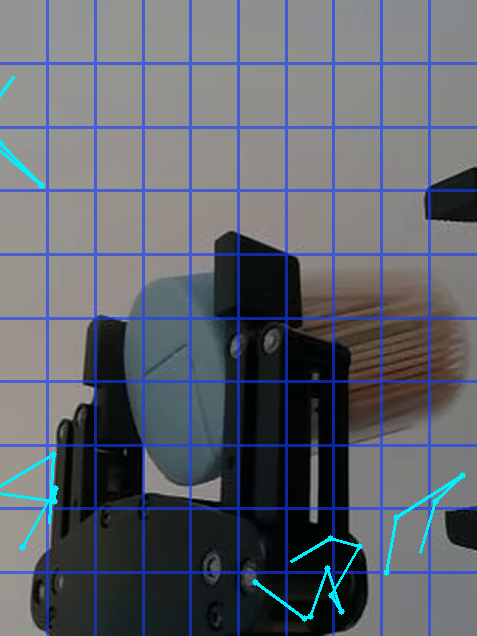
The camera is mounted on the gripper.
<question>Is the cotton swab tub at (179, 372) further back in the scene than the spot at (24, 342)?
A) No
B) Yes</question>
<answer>A</answer>
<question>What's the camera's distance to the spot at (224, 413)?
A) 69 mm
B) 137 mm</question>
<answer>B</answer>
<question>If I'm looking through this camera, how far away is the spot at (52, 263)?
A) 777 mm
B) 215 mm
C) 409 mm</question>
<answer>C</answer>
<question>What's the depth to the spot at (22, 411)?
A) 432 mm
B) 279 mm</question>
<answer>A</answer>
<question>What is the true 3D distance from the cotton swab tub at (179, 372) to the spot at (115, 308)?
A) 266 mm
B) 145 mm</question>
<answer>A</answer>
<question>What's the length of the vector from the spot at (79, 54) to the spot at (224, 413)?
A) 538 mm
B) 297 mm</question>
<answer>B</answer>
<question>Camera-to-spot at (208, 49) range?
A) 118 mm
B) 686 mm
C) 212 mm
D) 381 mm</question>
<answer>D</answer>
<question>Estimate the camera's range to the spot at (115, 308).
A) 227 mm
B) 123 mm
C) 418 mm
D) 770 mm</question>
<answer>C</answer>
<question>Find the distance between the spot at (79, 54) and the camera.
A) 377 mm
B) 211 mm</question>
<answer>A</answer>
